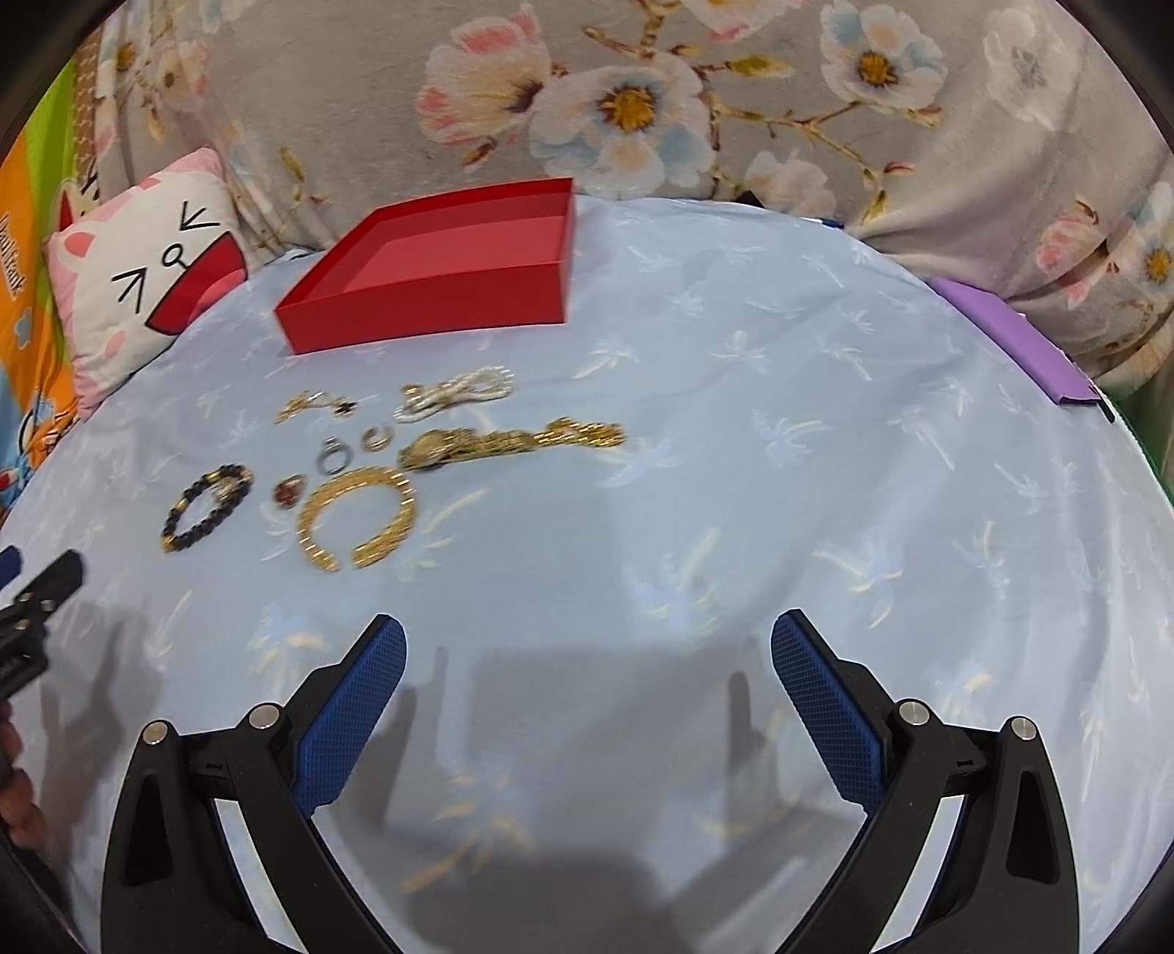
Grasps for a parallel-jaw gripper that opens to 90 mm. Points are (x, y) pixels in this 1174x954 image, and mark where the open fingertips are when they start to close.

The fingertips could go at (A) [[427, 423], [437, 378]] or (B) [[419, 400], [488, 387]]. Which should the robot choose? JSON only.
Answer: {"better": "A", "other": "too_narrow"}

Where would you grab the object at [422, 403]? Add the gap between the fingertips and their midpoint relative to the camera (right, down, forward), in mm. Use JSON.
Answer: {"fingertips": [[386, 408], [523, 380]], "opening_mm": 83, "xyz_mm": [-78, -57, 247]}

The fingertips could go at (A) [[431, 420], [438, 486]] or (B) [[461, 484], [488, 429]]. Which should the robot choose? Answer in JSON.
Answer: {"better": "A", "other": "slips"}

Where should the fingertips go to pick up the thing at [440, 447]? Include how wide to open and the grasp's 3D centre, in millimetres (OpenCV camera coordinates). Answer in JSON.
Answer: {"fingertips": [[419, 479], [450, 427]], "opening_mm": 39, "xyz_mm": [-77, -20, 216]}

